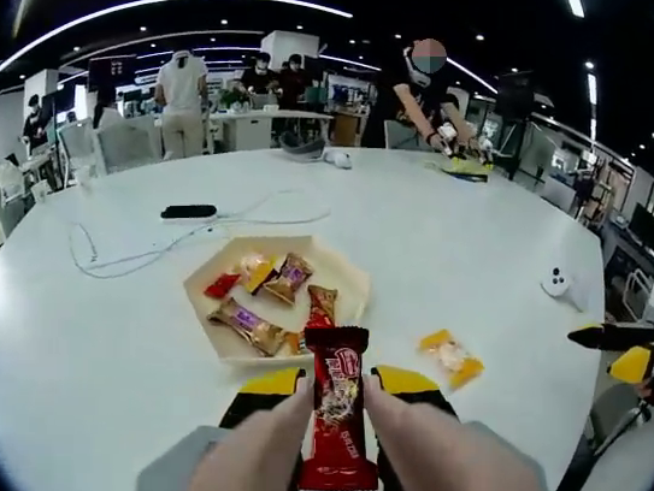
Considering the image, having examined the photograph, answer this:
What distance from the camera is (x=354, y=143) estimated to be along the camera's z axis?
4328 millimetres

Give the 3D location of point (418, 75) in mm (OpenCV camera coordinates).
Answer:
(485, -920, 1086)

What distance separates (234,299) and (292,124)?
3.714 meters

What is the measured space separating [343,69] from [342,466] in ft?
21.127

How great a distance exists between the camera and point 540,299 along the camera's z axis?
1.116ft

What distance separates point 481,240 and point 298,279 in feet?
1.420

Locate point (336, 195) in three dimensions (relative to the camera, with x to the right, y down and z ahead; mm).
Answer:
(23, -119, 600)

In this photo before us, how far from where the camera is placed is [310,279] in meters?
0.329

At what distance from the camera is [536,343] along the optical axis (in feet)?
0.835

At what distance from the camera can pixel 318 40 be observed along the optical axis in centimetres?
433.7

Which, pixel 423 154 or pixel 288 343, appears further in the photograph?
pixel 423 154

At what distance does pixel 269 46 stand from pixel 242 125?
11.565ft

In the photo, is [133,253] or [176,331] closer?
[176,331]

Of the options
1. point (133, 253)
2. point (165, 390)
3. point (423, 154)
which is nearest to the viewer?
point (165, 390)

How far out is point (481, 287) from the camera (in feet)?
1.177

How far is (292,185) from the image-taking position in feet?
2.032

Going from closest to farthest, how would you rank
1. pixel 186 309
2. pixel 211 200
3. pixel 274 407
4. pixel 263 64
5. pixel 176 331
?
1. pixel 274 407
2. pixel 176 331
3. pixel 186 309
4. pixel 211 200
5. pixel 263 64

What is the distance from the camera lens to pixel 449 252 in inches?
17.32

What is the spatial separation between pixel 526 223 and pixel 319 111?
3537mm

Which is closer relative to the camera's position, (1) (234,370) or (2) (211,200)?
(1) (234,370)

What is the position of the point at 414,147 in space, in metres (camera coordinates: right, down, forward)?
(0.531, -0.598, 1.407)

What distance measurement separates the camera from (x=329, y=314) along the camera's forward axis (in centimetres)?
25.5

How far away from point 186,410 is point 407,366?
0.726 ft
